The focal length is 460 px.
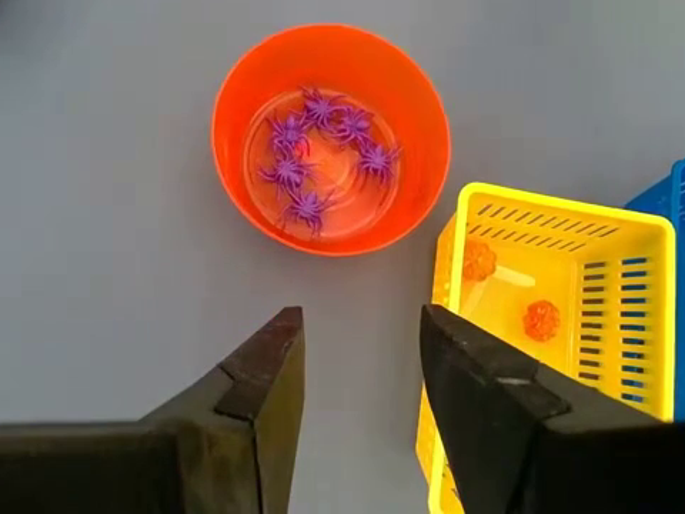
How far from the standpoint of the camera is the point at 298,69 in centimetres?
25.2

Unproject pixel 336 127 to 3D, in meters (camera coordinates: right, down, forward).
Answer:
(-0.004, -0.074, 0.265)

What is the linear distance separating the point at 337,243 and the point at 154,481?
222mm

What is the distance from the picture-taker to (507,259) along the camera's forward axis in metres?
0.277

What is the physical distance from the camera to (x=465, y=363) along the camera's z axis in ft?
0.265

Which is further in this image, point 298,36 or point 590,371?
point 590,371

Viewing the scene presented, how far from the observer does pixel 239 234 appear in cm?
25.2

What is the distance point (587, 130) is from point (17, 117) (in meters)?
0.339

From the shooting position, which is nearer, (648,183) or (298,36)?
(298,36)

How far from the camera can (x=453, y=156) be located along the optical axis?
0.284 m

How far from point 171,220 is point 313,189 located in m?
0.079

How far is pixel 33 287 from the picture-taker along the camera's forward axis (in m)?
0.228

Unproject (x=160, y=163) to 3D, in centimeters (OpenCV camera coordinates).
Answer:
(-10.1, -5.2, 25.0)

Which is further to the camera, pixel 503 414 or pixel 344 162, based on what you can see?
pixel 344 162

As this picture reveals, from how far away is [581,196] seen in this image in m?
0.296

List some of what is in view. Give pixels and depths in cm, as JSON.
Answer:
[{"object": "bowl", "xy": [330, 139], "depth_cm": 26.5}]

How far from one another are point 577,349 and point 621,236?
0.069 metres

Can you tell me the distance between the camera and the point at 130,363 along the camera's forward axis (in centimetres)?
23.1
